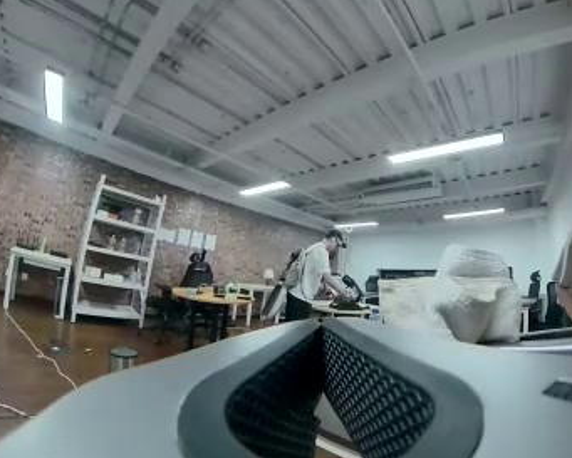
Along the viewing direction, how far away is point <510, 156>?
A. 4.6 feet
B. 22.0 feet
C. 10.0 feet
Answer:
C. 10.0 feet
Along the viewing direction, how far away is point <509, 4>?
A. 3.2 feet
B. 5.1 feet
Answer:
A. 3.2 feet
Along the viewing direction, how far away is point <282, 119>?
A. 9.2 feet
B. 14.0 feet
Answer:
A. 9.2 feet
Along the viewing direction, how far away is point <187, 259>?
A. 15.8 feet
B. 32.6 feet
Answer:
A. 15.8 feet
